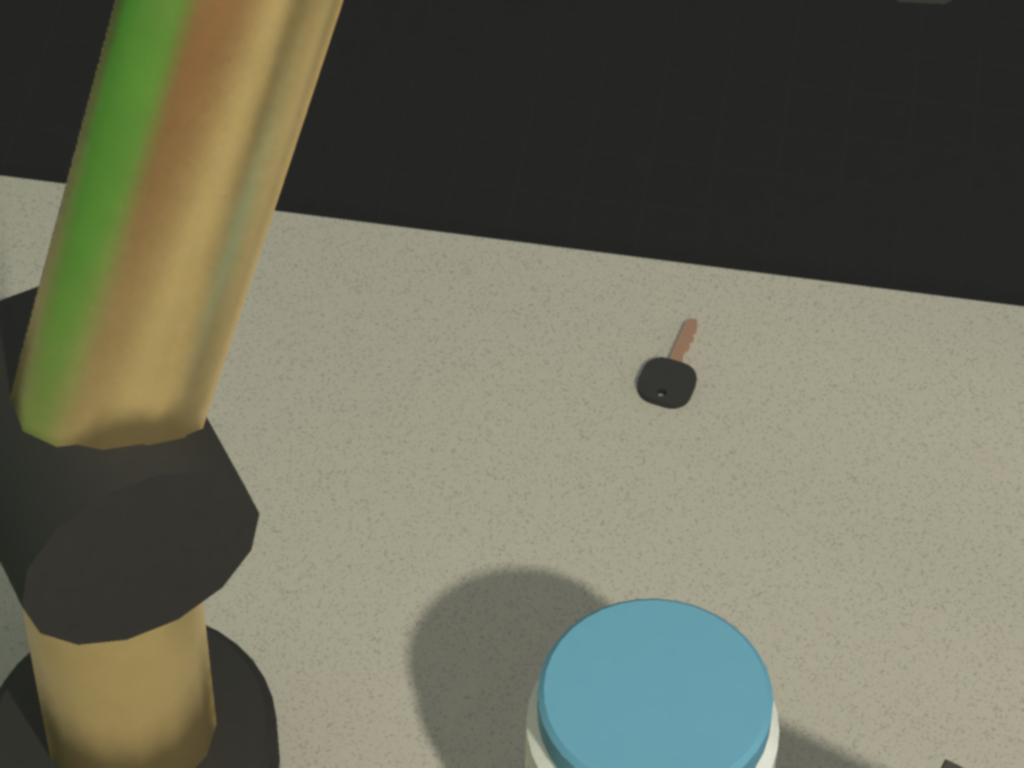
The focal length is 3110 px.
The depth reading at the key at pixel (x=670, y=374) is 129 cm.
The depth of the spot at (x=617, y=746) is 103 cm.
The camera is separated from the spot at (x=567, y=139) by 236 cm.
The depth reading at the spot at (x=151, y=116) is 89 cm.
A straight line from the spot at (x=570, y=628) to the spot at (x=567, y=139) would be 133 cm long.
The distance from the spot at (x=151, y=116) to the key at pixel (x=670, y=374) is 44 cm.
